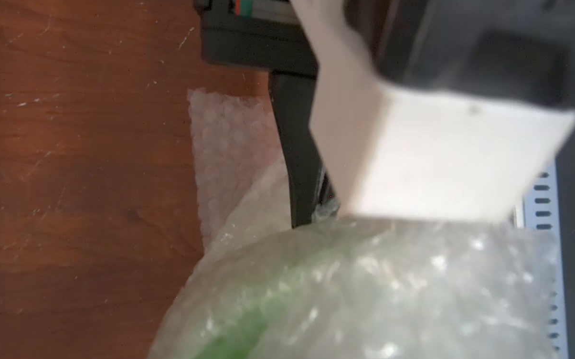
The z-distance from the camera to point [4, 205] is two hundred seven millimetres.
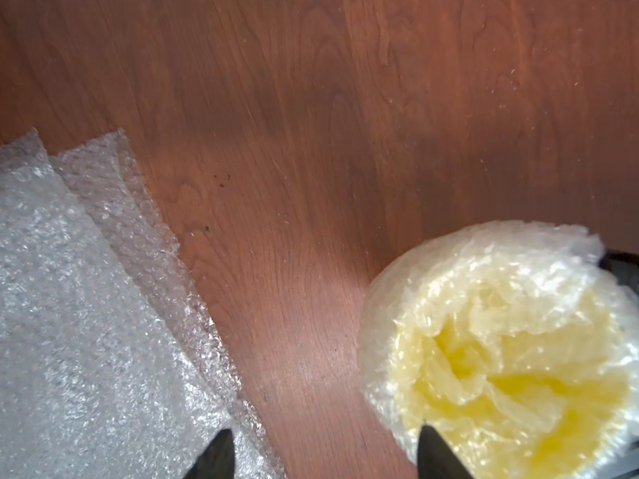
The z-distance from the camera to the bubble wrap at pixel [380, 311] is one hundred thirty-eight millimetres.
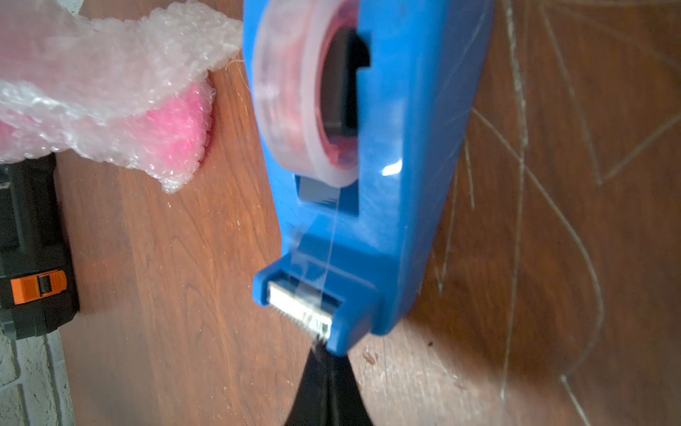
The z-distance from the camera to point [106, 215] is two hundred seventy-nine millimetres.
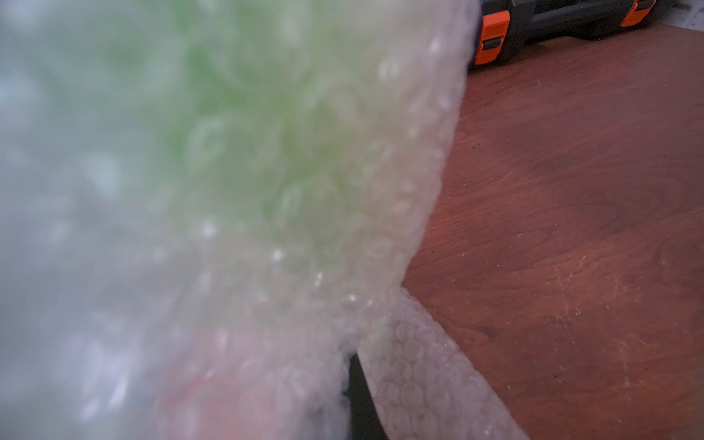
The z-distance from the camera to the black tool case at pixel [534, 22] is three hundred eight millimetres.
